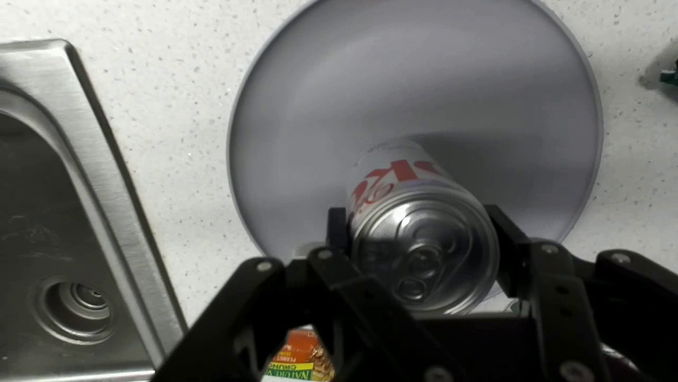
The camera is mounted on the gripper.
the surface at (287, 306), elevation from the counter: 18 cm.
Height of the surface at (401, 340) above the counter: 22 cm.
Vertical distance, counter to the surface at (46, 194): 0 cm.
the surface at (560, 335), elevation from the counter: 22 cm.
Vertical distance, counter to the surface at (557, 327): 21 cm.
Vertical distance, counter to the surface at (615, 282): 18 cm.
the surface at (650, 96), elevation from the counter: 0 cm.
